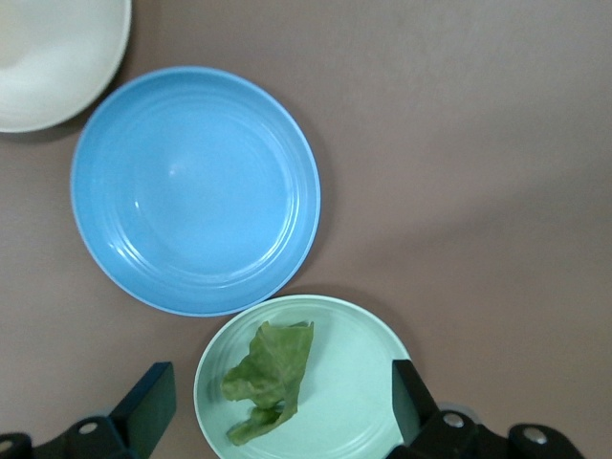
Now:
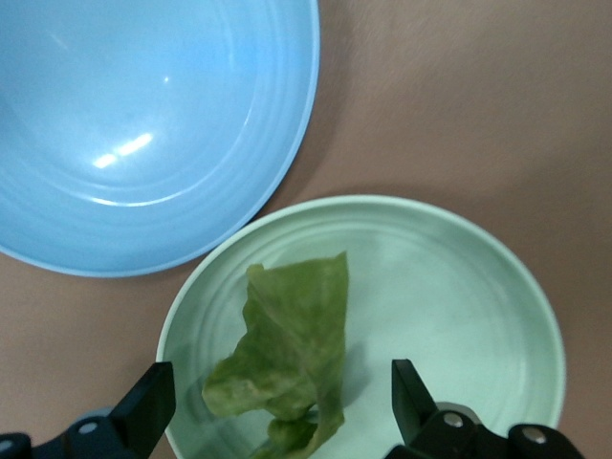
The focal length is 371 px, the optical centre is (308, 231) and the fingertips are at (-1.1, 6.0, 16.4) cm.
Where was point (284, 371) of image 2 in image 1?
[270, 379]
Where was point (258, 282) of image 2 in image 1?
[266, 333]
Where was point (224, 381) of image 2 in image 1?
[234, 380]
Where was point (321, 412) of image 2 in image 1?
[286, 405]
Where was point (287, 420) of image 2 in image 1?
[263, 408]
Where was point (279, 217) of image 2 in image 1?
[281, 300]
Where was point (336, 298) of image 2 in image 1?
[305, 347]
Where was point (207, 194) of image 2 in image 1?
[245, 275]
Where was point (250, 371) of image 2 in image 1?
[249, 376]
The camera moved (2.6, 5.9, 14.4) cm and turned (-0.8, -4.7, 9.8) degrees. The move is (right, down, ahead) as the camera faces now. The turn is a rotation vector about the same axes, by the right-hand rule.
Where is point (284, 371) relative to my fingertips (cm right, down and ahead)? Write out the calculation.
Same point in image 1: (270, 379)
Lens distortion: small
Corrected for the turn = (270, 379) rotated by (0.8, 4.7, -9.8) degrees = (326, 374)
Disparity in x = 326 - 284 = 42 px
Pixels from centre = 326 - 308 = 18 px
Depth = (focal length * move right - pixels from centre * move ahead) / disparity = (371 * 2.6 - 18 * 14.4) / 42 = (964.6 - 259.2) / 42 = 705.4 / 42 = 16.8 cm
Right of the camera = (x - centre x) * depth / focal length = (284 - 308) * 16.8 / 371 = -1.1 cm
Down from the camera = (y - centre y) * depth / focal length = (371 - 231) * 16.8 / 371 = 6.3 cm
From the fingertips = (right, down, depth) - fingertips = (-1.1, 6.3, 16.8) - (-1.1, 6.0, 16.4) = (0.0, 0.3, 0.4) cm
Between the fingers? yes
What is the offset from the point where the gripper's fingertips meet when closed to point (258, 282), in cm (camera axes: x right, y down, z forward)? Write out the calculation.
Same point in image 1: (266, 333)
Lens distortion: small
Corrected for the turn = (266, 333) rotated by (0.8, 4.7, -9.8) degrees = (314, 330)
Disparity in x = 314 - 258 = 56 px
Pixels from centre = 314 - 308 = 6 px
Depth = (focal length * move right - pixels from centre * move ahead) / disparity = (371 * 2.6 - 6 * 14.4) / 56 = (964.6 - 86.4) / 56 = 878.2 / 56 = 15.7 cm
Right of the camera = (x - centre x) * depth / focal length = (258 - 308) * 15.7 / 371 = -2.1 cm
Down from the camera = (y - centre y) * depth / focal length = (282 - 231) * 15.7 / 371 = 2.2 cm
From the fingertips = (right, down, depth) - fingertips = (-2.1, 2.2, 15.7) - (-1.1, 6.0, 16.4) = (-1.0, -3.8, -0.7) cm
Between the fingers? no
